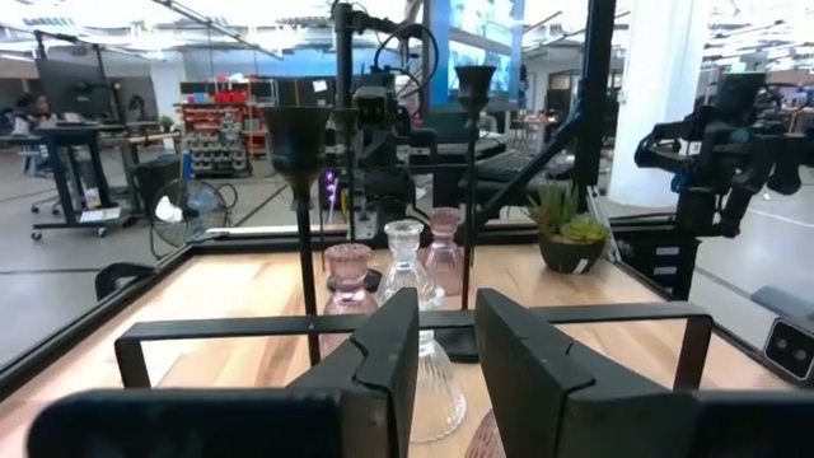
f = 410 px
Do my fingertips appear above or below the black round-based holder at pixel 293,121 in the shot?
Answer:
Below.
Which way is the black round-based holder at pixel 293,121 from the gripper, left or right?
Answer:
Left.
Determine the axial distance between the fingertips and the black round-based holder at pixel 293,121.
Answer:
7.0 cm.
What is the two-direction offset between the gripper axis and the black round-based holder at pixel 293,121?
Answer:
Left: 5.7 cm, up: 4.1 cm.
